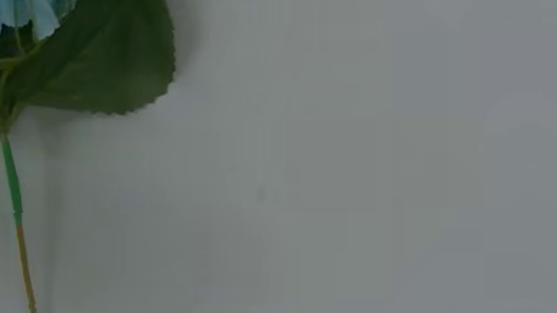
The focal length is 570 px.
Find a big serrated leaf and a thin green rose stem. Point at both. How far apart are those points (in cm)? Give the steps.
Big serrated leaf: pixel (118, 43), depth ≈ 25.5 cm
Thin green rose stem: pixel (12, 176), depth ≈ 29.5 cm
Gap across the image ≈ 9.2 cm
Depth gap = 29.5 − 25.5 = 4.0 cm
Total distance = √(gap across the image² + depth gap²) = √(9.2² + 4.0²) = 10.0 cm
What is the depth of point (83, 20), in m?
0.238
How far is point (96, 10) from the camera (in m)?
0.239
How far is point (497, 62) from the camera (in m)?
0.220
